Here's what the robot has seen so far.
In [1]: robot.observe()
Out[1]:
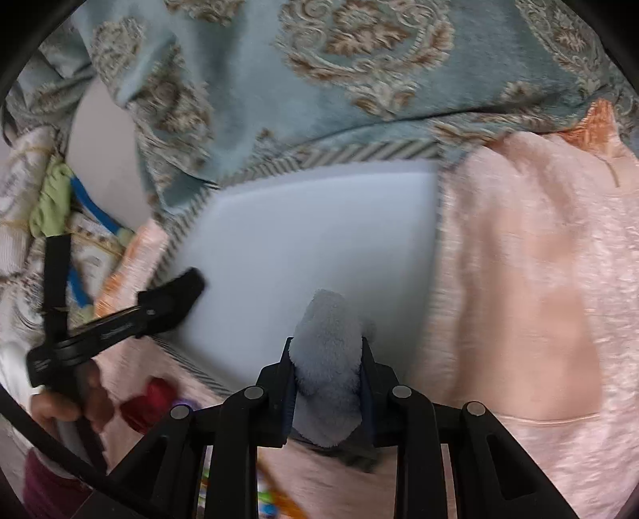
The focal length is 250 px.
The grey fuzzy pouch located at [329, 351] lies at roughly 10.2 cm from the camera.
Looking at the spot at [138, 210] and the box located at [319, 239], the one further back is the spot at [138, 210].
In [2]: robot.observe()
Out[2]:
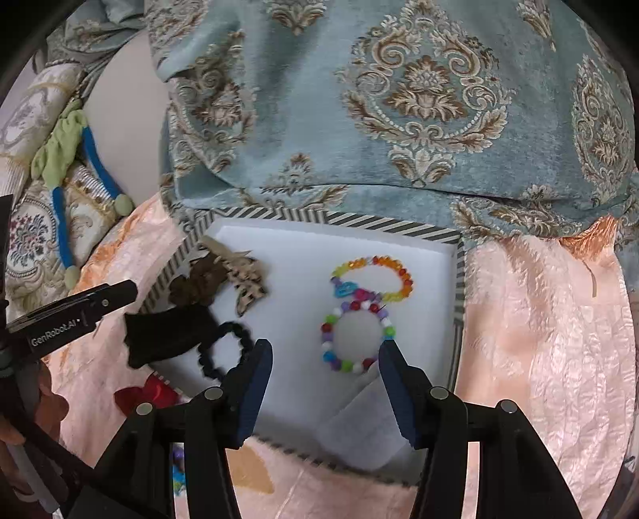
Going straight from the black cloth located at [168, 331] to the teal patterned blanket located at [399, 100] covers 36.4 cm.
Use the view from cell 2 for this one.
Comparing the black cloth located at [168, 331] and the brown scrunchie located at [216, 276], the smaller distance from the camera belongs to the black cloth.
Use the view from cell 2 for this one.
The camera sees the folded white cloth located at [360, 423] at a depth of 13.5 cm.
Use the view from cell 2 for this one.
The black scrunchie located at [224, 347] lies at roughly 23.0 cm from the camera.
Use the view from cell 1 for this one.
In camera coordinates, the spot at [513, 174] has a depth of 15.6 cm.
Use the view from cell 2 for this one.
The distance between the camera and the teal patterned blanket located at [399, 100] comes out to 22.3 cm.
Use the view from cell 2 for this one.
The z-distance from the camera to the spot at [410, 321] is 21.0 cm.
